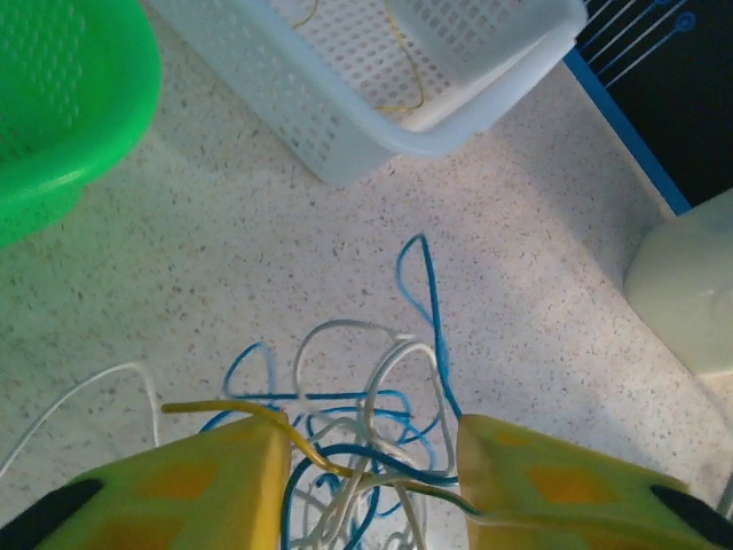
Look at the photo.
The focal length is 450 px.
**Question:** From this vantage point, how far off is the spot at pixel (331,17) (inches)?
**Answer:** 14.1

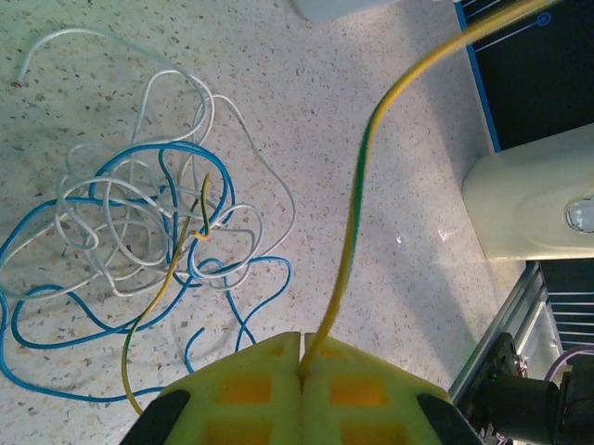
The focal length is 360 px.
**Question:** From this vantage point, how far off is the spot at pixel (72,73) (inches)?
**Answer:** 6.7

